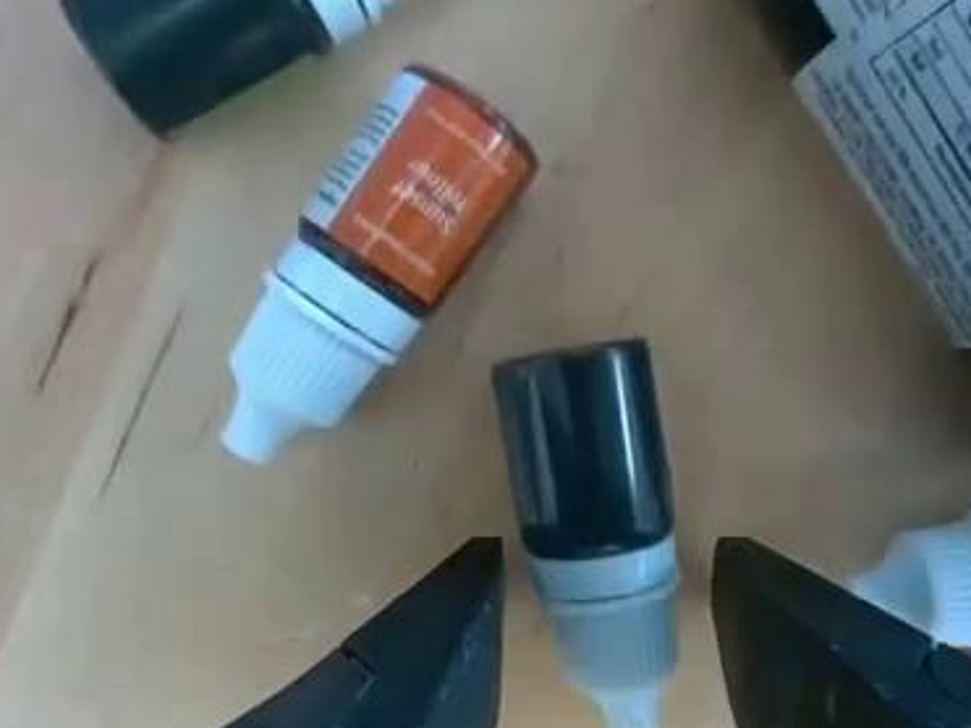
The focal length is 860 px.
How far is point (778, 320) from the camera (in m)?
0.111
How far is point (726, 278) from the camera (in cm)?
11.0
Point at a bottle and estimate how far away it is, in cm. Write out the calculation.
Pixel: (430, 176)
Opposite edges: (229, 449), (483, 103)
Apparent size = √((483 − 229)² + (449 − 103)²) = 429 px
Actual size ≈ 4.8 cm
Depth = focal length × actual size ÷ apparent size = 860 × 4.8 ÷ 429 = 9.6 cm
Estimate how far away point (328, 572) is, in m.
0.111
